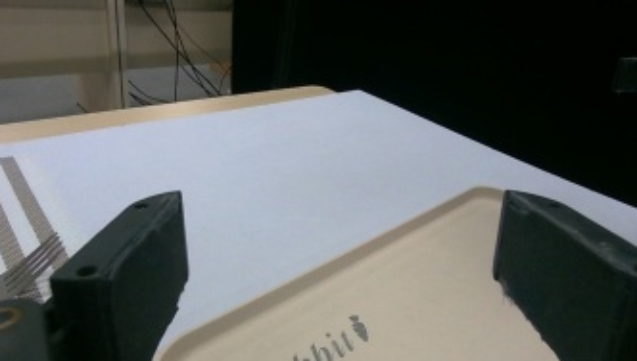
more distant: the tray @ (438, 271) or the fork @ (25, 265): tray
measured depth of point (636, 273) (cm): 6.5
